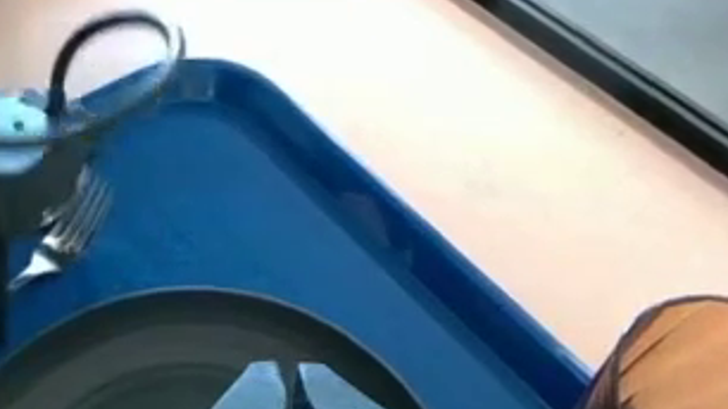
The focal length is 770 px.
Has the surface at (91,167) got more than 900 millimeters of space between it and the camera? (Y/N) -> N.
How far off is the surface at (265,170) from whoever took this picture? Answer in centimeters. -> 52.0
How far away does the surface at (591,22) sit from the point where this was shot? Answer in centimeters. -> 229.0
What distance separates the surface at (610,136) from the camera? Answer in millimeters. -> 585
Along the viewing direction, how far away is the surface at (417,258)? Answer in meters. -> 0.479
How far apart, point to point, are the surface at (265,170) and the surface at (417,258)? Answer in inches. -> 4.7
